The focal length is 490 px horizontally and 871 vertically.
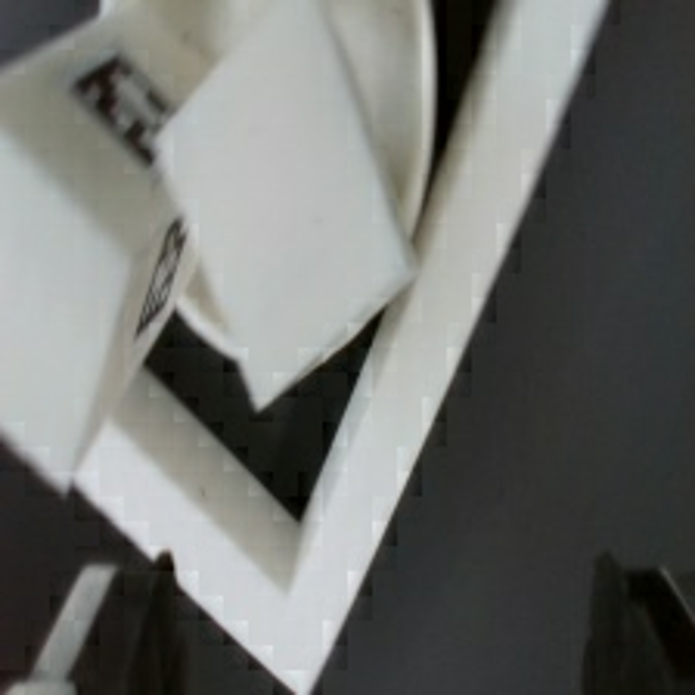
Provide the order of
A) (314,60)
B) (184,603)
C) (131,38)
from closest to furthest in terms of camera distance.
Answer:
(314,60), (131,38), (184,603)

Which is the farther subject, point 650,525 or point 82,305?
point 650,525

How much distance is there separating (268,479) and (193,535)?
1.45 inches

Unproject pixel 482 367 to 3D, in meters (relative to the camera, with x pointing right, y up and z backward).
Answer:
(0.052, -0.006, -0.197)

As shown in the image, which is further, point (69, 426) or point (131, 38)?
point (131, 38)

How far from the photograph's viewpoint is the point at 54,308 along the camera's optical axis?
0.343ft

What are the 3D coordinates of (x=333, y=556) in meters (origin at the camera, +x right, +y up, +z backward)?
(-0.007, -0.045, -0.181)

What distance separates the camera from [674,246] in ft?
0.613

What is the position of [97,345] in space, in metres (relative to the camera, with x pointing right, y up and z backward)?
(-0.055, -0.001, -0.105)

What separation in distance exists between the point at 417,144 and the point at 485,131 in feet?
0.074

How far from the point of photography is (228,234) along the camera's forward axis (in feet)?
0.325

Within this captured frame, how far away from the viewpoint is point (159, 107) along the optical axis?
5.37 inches

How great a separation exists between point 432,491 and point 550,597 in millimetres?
60

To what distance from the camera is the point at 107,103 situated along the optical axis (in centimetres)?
12.3

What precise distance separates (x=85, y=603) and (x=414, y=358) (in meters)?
0.113

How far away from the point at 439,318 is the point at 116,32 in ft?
0.357

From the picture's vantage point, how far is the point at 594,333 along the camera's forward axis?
194mm

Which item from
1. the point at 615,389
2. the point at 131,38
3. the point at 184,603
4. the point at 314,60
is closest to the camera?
the point at 314,60

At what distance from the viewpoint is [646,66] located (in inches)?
6.91

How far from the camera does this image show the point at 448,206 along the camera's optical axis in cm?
15.6

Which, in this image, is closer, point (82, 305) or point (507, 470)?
point (82, 305)

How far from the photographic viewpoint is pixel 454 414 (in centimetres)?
20.1

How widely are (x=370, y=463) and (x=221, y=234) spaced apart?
89 millimetres
